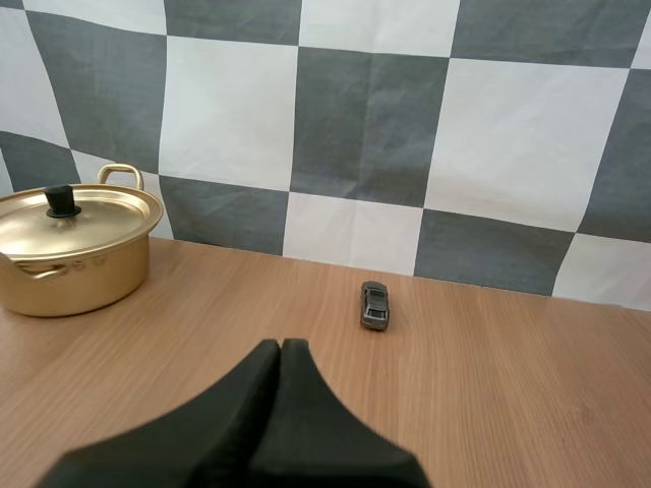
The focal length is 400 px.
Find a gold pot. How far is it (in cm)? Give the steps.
Location: (73, 239)
Edges: (60, 186), (97, 307)
Apparent size = sqrt((97 - 60)^2 + (307 - 186)^2) = 127 px
Real size ≈ 11.6 cm
Depth = focal length * real size / apparent size = 400 * 11.6 / 127 = 36.5 cm
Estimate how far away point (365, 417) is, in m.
0.279
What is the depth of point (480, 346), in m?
0.359
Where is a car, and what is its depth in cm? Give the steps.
Location: (373, 317)
Edges: (361, 305), (388, 305)
Apparent size = 388 - 361 = 27 px
Real size ≈ 2.5 cm
Depth = focal length * real size / apparent size = 400 * 2.5 / 27 = 37.0 cm
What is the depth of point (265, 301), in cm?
39.3
